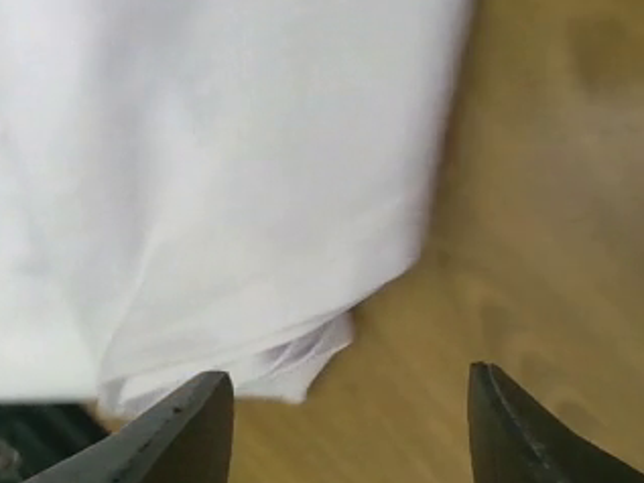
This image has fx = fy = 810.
The white cloth @ (68, 51) is how far from the camera in inches? Just the number. -> 9.6
Point (630, 412) is how far from the camera in inches? Just the number. -> 9.2
Point (580, 130) is how far from the camera in inches? Just the number. -> 7.8
Point (218, 380) is how far from the camera in inches? Just the number. -> 5.4
Point (580, 72) is how far from the camera in inches? Just the number. -> 7.5
Point (59, 437) is how far from the camera in inches? Just the number. -> 14.9
Depth of point (486, 406) from the viewer in inches? Just the number. -> 4.8
distance camera point (279, 404)
(Unit: inches) Just the number. -> 11.7
